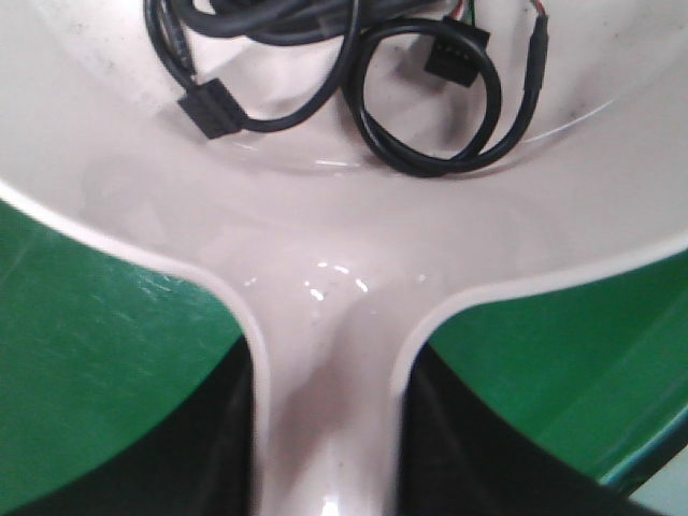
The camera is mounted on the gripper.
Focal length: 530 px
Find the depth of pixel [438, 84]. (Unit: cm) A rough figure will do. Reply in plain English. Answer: I'd estimate 15 centimeters.
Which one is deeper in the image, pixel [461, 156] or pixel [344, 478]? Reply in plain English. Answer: It's pixel [461, 156].
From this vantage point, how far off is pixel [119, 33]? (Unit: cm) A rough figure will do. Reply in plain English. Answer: The depth is 15 centimeters.
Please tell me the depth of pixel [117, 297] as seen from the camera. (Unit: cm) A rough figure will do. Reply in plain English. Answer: Roughly 19 centimeters from the viewpoint.
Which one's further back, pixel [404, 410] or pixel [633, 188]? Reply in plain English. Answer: Looks like pixel [633, 188].
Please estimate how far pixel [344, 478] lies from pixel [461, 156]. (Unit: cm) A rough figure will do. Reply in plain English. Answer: 9 centimeters or so.
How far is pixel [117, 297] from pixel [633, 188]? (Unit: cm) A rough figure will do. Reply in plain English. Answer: Looks like 17 centimeters.
